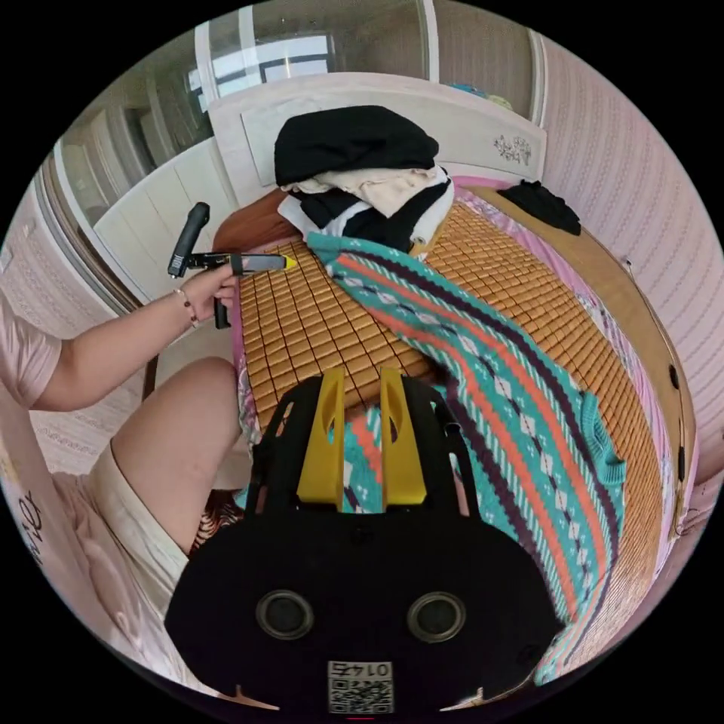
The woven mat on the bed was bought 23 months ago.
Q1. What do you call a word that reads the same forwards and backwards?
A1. Such a word is called a palindrome.

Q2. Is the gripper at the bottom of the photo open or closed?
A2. The gripper is open, with a gap between its fingers.

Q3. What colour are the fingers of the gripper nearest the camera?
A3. The fingers of the nearest gripper are yellow.

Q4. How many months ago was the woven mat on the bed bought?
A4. It was bought 23 months ago.

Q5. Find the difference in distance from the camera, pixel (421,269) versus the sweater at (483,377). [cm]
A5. About 8.8 centimetres

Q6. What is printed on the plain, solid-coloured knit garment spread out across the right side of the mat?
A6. That garment is not plain, as it is covered in multicoloured patterned stripes.

